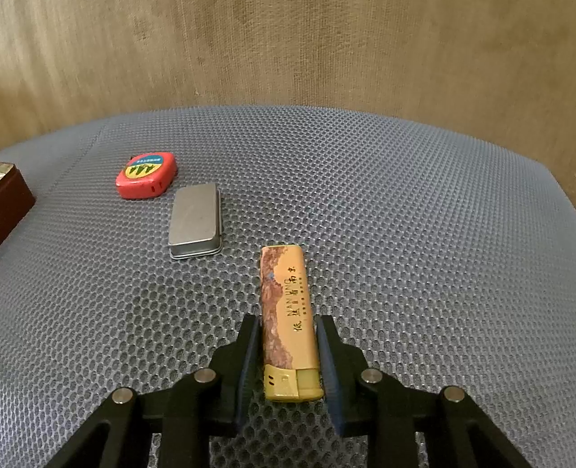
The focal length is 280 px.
Looking through the camera, pixel x=87, y=111 is about 12.4in away.
The camera sees pixel x=246, y=17 at a depth of 8.9in.
From pixel x=246, y=17 to pixel x=203, y=48 it is 2.5in.
